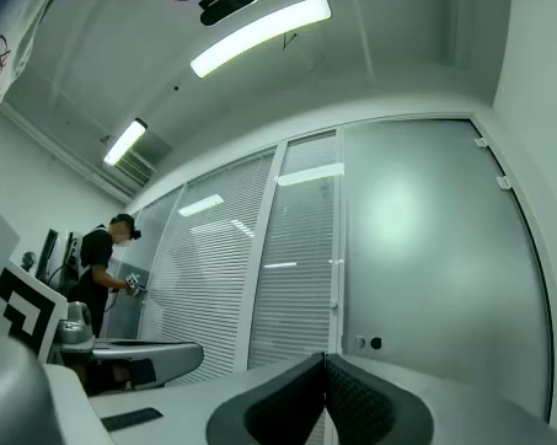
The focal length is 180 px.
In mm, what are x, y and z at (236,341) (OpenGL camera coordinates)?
(-222, -544, -777)

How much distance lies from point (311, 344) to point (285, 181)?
0.918 meters

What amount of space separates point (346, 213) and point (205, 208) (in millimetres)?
1113

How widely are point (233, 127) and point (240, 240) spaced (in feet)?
5.468

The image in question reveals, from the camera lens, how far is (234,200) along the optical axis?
1344mm

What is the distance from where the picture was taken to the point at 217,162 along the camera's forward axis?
1823mm

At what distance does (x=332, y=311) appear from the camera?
62.6cm

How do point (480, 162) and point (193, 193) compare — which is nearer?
point (480, 162)

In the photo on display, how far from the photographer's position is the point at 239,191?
4.504 feet

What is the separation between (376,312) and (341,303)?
14.1 centimetres

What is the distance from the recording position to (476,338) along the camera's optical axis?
31.2 cm

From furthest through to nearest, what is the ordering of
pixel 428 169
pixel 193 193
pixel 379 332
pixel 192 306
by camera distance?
pixel 193 193, pixel 192 306, pixel 428 169, pixel 379 332

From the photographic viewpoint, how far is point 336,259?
0.729m

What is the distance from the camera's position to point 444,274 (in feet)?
1.585

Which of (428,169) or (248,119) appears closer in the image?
(428,169)

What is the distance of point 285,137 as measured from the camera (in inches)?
57.16

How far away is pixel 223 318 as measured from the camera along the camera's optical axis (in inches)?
34.78

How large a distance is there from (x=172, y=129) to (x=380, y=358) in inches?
154.80

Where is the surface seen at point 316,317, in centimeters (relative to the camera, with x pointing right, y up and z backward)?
(13.9, -37.2, -65.3)

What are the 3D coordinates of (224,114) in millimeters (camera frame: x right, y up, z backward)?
(-830, 1577, -2679)

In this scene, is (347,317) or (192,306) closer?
(347,317)

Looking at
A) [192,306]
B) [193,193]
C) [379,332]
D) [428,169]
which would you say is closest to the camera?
[379,332]

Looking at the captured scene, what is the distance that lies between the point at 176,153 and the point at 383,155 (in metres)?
3.130
